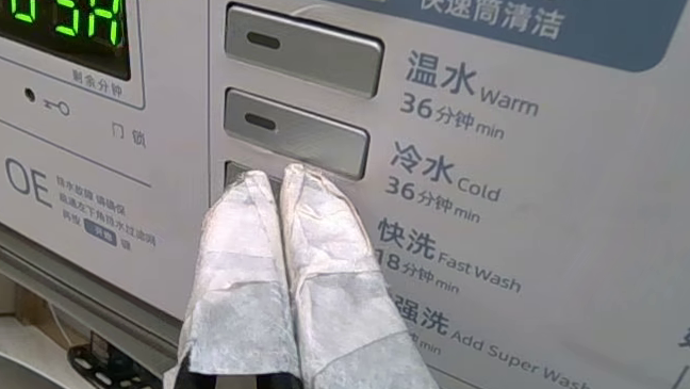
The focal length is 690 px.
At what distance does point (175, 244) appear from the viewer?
6.07 inches

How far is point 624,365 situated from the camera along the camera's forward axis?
11.8 cm

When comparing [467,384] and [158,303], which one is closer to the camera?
[467,384]

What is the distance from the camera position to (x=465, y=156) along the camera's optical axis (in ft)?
0.37

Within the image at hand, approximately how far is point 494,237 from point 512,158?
0.01 m

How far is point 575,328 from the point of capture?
4.68 inches

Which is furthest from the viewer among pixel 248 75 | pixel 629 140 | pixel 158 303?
pixel 158 303

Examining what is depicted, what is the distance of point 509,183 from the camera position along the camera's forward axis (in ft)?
0.37

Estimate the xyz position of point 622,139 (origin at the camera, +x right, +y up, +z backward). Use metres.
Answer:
(0.037, 0.007, -0.101)

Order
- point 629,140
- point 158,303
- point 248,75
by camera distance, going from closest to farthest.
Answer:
1. point 629,140
2. point 248,75
3. point 158,303

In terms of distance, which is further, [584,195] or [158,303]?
[158,303]

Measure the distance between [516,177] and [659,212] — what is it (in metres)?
0.02

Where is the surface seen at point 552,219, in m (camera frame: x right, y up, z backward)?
(0.031, -0.004, -0.111)

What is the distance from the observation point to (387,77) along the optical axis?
0.11 m

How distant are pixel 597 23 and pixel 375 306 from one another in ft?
0.15

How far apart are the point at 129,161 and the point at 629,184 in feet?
0.32

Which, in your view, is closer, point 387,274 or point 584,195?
point 584,195

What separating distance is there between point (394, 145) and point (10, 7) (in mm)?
93

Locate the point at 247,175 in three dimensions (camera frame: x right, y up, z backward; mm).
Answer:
(-18, 4, -129)

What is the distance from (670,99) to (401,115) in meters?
0.04

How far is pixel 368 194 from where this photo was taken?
123mm

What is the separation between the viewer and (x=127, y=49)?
5.27 inches

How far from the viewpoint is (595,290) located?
11.4 cm
